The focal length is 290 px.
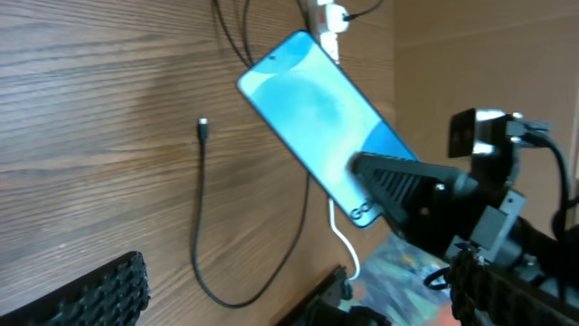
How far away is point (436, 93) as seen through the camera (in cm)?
86.6

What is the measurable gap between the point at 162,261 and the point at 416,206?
0.982ft

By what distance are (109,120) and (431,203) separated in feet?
1.039

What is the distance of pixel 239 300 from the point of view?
463mm

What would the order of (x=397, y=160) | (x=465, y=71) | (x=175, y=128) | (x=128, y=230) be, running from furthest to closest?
(x=465, y=71) > (x=175, y=128) > (x=128, y=230) > (x=397, y=160)

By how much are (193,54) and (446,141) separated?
0.781 m

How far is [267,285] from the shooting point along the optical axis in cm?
51.3

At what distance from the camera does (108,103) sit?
303mm

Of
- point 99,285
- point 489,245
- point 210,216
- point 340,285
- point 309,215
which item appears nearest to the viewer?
point 99,285

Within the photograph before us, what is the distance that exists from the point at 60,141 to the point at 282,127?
0.212m

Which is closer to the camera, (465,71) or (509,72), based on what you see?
(509,72)

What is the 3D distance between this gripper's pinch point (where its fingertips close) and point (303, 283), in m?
0.546

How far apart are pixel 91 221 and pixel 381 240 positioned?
0.807m

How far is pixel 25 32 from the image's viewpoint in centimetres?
25.1

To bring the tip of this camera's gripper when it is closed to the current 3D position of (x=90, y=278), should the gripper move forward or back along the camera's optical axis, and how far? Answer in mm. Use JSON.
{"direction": "back", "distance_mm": 25}

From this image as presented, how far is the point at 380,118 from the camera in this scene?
246mm

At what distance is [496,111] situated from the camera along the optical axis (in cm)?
23.8

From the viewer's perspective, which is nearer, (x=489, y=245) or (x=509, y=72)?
(x=489, y=245)

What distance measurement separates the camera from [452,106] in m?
0.847

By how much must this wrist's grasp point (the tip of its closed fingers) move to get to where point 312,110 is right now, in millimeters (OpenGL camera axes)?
(19, 78, -148)

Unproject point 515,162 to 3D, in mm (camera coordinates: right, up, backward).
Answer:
(177, 1, -229)

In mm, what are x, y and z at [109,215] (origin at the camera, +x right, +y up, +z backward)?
(-192, -55, -310)

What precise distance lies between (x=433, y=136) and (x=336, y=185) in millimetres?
774

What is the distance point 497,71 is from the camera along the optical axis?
76.4 centimetres

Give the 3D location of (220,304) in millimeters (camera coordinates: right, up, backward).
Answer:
(-103, -208, -433)

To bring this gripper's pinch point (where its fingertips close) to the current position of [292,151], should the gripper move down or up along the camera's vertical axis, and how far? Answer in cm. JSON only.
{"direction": "up", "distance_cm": 4.4}

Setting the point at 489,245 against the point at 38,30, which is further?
the point at 38,30
